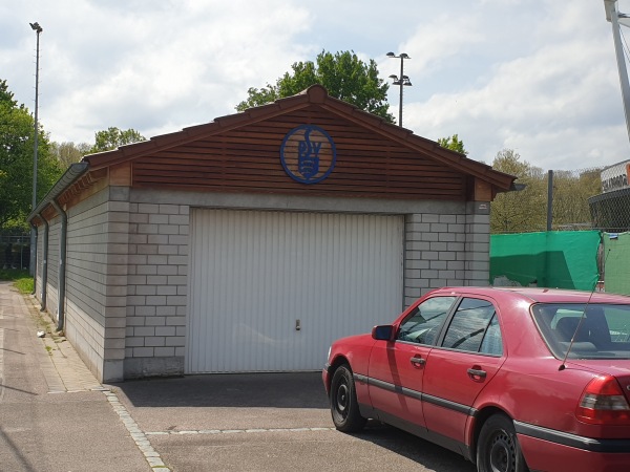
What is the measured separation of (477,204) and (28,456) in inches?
306

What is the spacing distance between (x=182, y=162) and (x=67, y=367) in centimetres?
392

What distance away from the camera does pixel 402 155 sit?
1243 centimetres

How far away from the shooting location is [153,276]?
11.4m

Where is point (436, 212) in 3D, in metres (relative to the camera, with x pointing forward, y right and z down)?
(12.60, 1.83, -0.36)

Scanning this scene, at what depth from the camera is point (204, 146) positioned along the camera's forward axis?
11.6 meters

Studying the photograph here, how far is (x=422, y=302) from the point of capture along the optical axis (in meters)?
7.38

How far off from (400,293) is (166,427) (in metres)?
5.36

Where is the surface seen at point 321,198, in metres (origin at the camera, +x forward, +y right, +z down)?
(12.14, 0.10, -0.54)

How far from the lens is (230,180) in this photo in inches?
462

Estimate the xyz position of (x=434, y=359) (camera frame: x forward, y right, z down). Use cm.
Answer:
(660, 94, 98)

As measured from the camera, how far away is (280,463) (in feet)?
22.6

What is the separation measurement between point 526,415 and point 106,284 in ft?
23.3

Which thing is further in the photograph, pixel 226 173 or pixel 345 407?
pixel 226 173

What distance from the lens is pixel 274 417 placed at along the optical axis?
8.88m

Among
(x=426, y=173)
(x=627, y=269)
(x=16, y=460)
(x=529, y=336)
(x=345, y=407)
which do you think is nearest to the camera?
(x=529, y=336)

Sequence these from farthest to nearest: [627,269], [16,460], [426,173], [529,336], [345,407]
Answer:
[426,173] → [627,269] → [345,407] → [16,460] → [529,336]

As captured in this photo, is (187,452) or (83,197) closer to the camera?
(187,452)

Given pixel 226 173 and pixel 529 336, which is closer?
pixel 529 336

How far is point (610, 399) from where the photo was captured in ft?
16.2

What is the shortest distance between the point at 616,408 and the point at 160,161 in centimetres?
783

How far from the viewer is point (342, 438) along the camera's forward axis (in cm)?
785

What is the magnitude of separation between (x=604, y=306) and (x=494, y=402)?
1.14 meters
